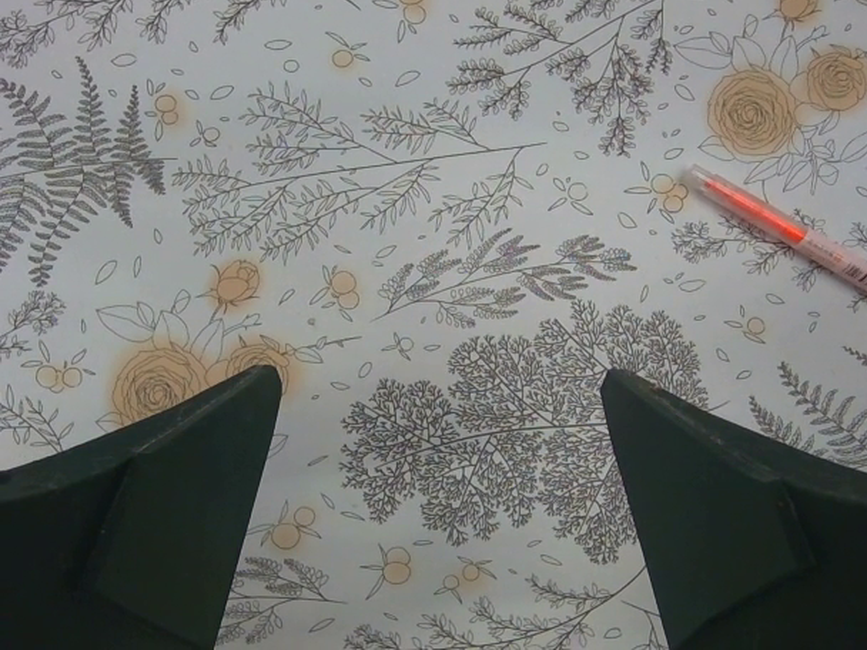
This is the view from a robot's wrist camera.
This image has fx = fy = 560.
(1) Give the lateral move that would center the gripper on the marker. Use mm.
Solution: right by 130
